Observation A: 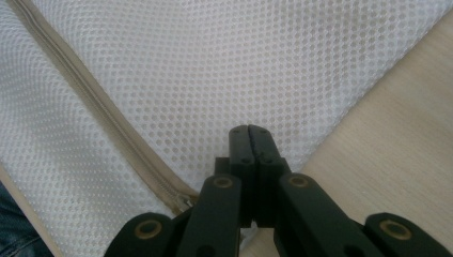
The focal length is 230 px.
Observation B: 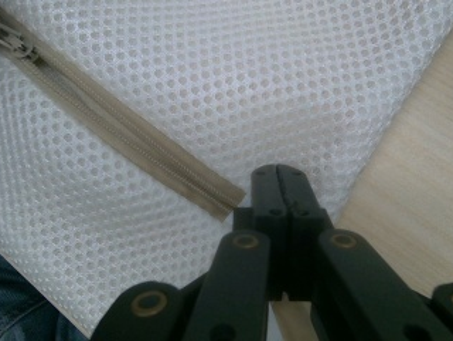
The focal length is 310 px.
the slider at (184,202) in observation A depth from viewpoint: 103 mm.
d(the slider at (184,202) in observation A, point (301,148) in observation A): 57 mm.
